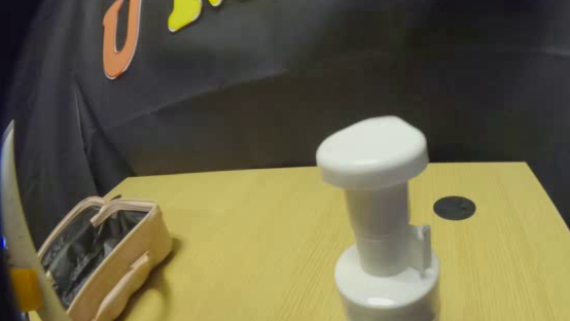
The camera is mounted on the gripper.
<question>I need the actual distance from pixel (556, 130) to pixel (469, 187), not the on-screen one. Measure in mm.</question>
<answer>Somewhere around 226 mm.</answer>
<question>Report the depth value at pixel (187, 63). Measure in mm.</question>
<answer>Its depth is about 691 mm.</answer>
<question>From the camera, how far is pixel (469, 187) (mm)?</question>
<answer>I'd estimate 440 mm.</answer>
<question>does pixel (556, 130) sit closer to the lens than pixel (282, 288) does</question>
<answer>No.</answer>
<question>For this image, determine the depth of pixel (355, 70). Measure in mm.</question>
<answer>That's 563 mm.</answer>
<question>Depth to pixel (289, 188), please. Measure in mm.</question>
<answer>The camera is 591 mm from pixel (289, 188).</answer>
